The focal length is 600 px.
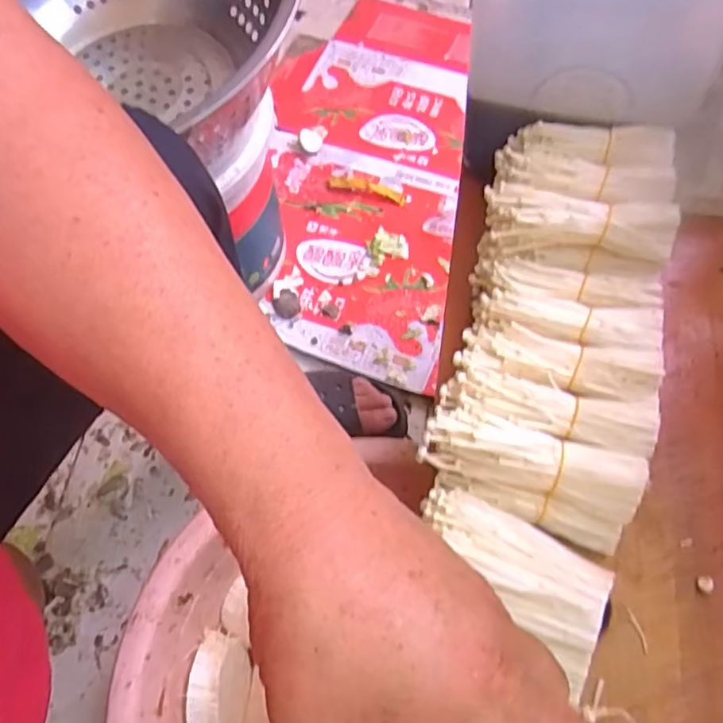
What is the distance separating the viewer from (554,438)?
36.4 cm

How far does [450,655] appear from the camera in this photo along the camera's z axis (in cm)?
17.7

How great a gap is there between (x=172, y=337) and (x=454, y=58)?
93.0 cm

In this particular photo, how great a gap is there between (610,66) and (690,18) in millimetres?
50

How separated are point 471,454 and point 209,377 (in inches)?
8.78

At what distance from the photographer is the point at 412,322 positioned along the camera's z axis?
760 mm

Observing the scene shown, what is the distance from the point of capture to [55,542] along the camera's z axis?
0.671 m

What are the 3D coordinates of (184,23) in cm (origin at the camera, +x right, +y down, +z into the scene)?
(-18.5, -35.3, 63.2)

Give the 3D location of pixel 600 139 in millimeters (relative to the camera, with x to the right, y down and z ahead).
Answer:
(167, -155, 423)

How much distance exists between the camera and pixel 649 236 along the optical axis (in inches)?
15.45

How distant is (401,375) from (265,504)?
552 millimetres

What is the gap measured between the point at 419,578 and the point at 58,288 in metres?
0.144

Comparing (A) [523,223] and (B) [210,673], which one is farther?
(B) [210,673]

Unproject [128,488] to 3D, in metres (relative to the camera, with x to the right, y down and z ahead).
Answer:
(-0.267, 0.145, 0.691)

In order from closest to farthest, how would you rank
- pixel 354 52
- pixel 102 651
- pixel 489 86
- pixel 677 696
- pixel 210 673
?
pixel 677 696
pixel 489 86
pixel 210 673
pixel 102 651
pixel 354 52

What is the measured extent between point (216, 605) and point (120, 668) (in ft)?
0.345

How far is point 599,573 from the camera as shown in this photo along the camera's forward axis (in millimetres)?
338

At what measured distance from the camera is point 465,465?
14.80 inches

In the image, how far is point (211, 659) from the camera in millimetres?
520

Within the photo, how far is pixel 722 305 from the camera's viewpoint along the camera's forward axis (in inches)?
17.80

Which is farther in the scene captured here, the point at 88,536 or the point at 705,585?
the point at 88,536

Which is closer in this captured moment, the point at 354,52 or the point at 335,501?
the point at 335,501

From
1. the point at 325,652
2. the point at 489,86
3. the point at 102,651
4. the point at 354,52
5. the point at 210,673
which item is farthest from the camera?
the point at 354,52
